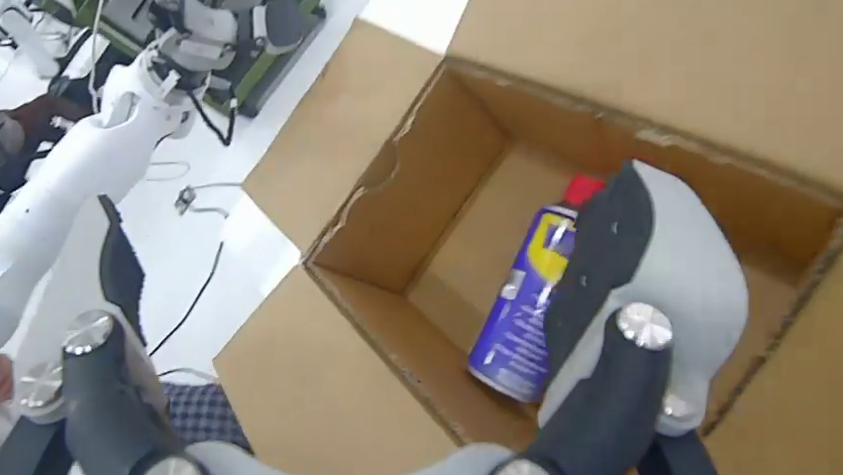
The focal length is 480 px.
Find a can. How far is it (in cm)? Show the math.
Position in the image: (522, 310)
Edge pixels: (499, 393), (554, 204)
Span in the image = sqrt((554 - 499)**2 + (393 - 204)**2) = 197 px
True span ~ 15.5 cm
Distance = focal length * true span / span in the image = 480 * 15.5 / 197 = 37.8 cm
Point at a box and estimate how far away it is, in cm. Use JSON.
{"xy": [692, 22], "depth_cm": 27.7}
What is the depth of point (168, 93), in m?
0.51
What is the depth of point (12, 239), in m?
0.49
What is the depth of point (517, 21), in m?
0.37
